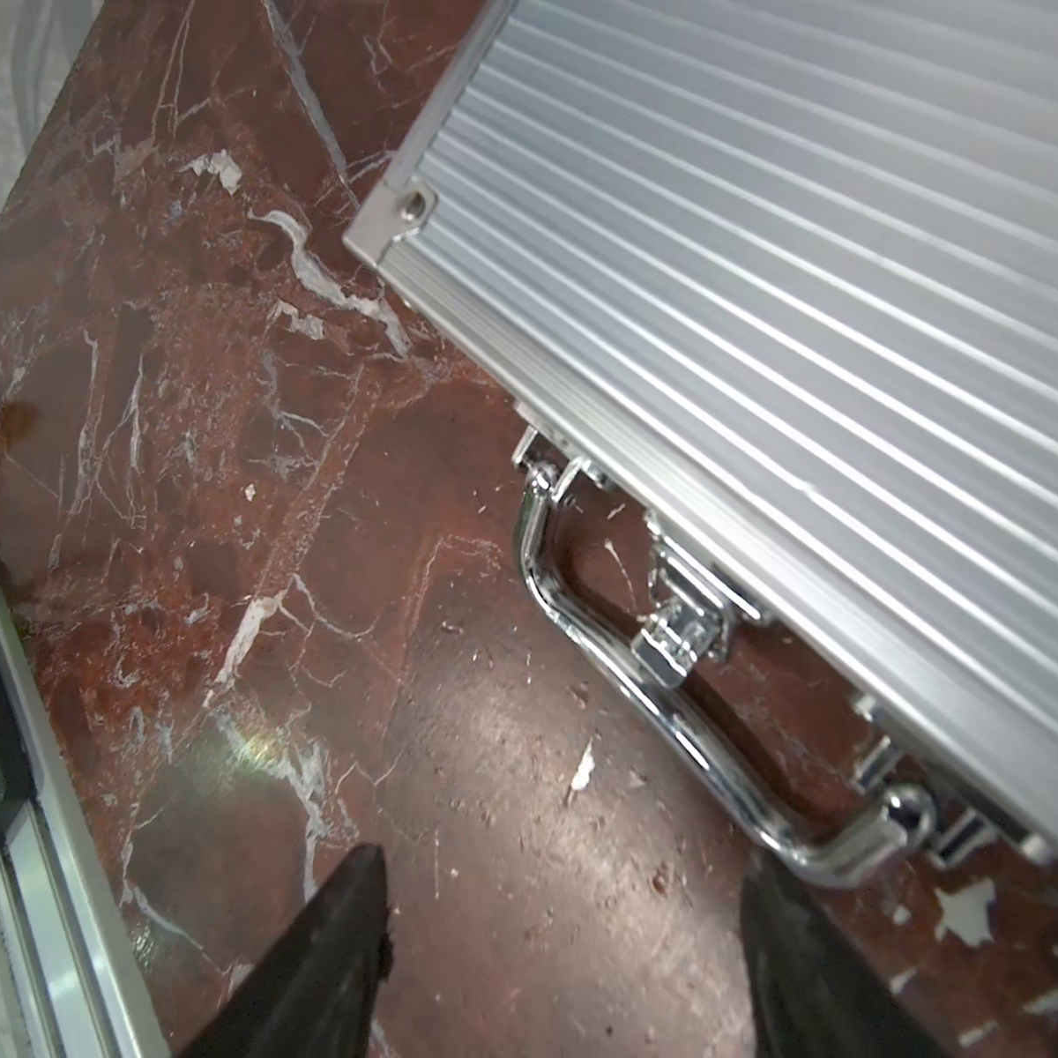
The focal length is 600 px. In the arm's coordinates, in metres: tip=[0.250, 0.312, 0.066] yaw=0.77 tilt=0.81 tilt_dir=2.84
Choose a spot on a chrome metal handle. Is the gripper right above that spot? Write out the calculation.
Chrome metal handle: at (835, 861)
Going straight down, the gripper lands at: (664, 806)
Gap right in the picture ≈ 0.038 m
Gap up in the picture ≈ -0.004 m
Picture right, in the arm's axes = (cos(yaw), sin(yaw)) = (cos(0.77), sin(0.77)) = (0.718, 0.696)
Picture up, in the arm's axes = (-sin(yaw), cos(yaw)) = (-0.696, 0.718)
Move = gap right × picture right + gap up × picture up = 0.038 × (0.718, 0.696) + (-0.004) × (-0.696, 0.718) = (0.030, 0.024) m
Goal = tip + move = (0.250, 0.312) + (0.030, 0.024) = (0.280, 0.336) m
Length of the move = √(0.030² + 0.024²) = 0.038 m
Lined up (within 0.02 m)? 0.038 ≥ 0.02, so no
